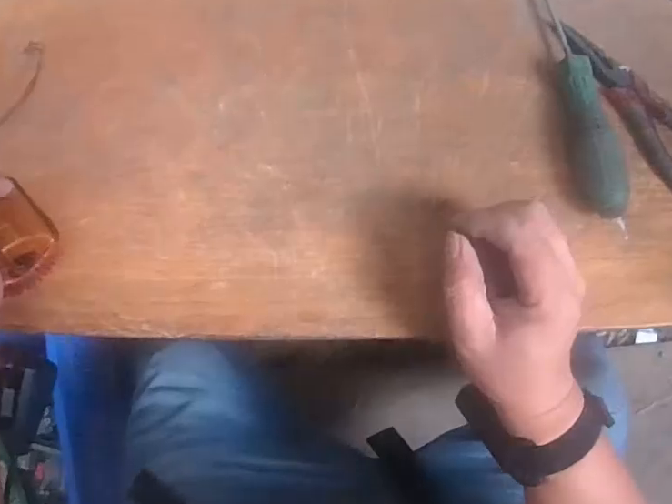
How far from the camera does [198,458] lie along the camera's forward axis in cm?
49.0

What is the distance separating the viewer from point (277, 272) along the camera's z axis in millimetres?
349

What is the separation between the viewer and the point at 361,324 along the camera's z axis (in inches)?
13.46

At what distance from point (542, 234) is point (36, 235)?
0.294 metres

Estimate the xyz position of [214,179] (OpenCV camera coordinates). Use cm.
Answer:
(-8.0, -4.8, 36.6)

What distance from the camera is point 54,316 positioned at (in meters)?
0.347

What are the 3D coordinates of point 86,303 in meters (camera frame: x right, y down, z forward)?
(-0.167, 0.035, 0.351)

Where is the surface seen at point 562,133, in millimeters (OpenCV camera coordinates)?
(160, -81, 363)

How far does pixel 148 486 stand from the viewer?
1.526ft

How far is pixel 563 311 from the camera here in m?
0.267

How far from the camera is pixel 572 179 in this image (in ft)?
1.158

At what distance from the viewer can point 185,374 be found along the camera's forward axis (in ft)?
1.887

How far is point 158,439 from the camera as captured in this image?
51.8 centimetres
